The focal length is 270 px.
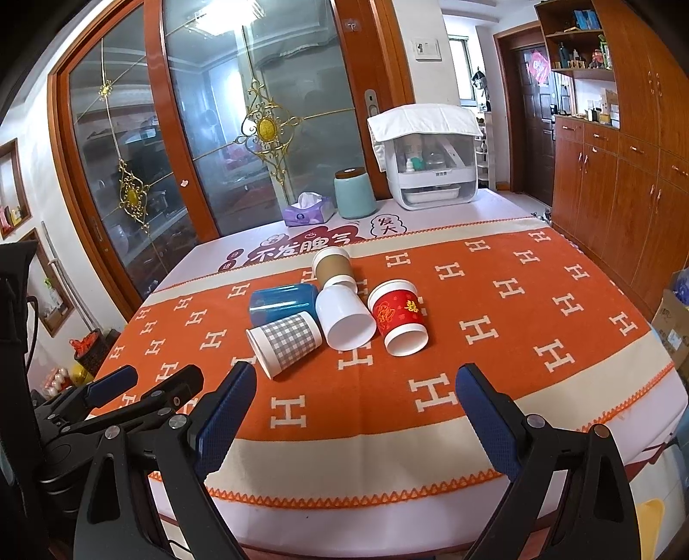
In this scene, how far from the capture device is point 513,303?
36.1cm

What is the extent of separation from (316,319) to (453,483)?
282mm

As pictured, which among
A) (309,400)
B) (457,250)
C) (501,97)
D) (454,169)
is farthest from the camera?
(501,97)

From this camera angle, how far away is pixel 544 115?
6.447 feet

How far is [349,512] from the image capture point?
0.188 m

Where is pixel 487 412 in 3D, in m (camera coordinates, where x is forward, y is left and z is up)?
(0.085, -0.050, -0.045)

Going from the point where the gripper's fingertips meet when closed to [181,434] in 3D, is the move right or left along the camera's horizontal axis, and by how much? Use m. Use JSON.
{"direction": "left", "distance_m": 0.059}

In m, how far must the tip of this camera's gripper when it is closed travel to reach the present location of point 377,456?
0.166

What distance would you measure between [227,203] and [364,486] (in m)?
0.976

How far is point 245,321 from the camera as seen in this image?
17.94 inches

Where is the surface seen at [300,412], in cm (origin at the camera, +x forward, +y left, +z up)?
(29.1, 6.6, -14.1)

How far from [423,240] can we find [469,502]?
0.510 metres

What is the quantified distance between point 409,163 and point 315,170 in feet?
1.176

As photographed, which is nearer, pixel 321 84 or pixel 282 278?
pixel 282 278

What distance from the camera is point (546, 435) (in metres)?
0.062

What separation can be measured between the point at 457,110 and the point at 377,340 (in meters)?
0.663

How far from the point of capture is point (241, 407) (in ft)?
0.320

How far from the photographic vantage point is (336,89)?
0.665 meters

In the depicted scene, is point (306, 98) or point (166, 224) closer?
point (306, 98)

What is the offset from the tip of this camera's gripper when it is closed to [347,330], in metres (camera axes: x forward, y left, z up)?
(0.212, 0.011, -0.010)

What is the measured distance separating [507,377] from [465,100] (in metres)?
3.814

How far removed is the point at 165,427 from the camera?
6.5 cm

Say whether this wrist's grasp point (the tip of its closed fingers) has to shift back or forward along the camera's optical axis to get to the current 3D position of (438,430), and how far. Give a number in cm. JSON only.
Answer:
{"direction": "forward", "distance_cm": 11.3}

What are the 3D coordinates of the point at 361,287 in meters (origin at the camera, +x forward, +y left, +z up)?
(0.470, -0.010, 0.012)

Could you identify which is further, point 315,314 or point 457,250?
point 457,250

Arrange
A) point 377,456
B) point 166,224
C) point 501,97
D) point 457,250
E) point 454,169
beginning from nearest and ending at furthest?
point 377,456
point 457,250
point 454,169
point 166,224
point 501,97

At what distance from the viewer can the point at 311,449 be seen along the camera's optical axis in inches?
9.81
